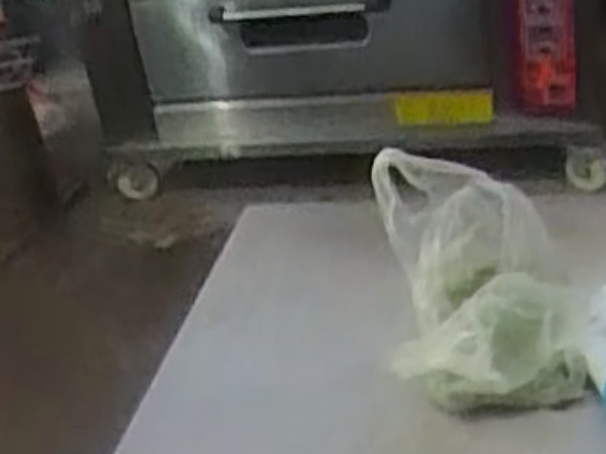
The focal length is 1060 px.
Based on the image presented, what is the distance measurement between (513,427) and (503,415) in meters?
0.014

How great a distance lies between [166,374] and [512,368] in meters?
0.311

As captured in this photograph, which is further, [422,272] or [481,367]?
[422,272]

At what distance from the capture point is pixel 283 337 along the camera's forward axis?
1001 mm

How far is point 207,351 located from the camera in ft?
3.272

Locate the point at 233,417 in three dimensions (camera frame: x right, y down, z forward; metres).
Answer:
(-0.062, 0.168, 0.939)

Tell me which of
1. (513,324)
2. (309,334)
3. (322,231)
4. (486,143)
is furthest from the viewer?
(486,143)

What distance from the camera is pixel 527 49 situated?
277.8 cm

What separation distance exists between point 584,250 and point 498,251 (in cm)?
9.2

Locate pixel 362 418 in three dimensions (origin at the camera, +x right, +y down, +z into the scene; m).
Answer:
(0.052, 0.167, 0.922)

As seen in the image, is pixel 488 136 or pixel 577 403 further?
pixel 488 136

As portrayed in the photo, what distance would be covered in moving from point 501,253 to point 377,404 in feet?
0.796

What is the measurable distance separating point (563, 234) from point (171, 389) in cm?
43.2

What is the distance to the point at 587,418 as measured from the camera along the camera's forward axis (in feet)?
2.979

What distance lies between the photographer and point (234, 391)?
3.146 ft

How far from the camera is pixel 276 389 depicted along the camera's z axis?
3.143 ft

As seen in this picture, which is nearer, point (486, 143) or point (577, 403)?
point (577, 403)

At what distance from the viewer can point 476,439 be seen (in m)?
0.916

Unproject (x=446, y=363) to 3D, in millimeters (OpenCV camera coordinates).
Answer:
(123, 117, 903)

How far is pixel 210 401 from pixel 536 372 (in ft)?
0.944

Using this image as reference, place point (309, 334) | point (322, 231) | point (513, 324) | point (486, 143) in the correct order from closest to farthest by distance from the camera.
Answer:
point (513, 324) → point (309, 334) → point (322, 231) → point (486, 143)

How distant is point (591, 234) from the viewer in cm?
109.7

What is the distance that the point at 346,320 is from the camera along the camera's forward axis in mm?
1005
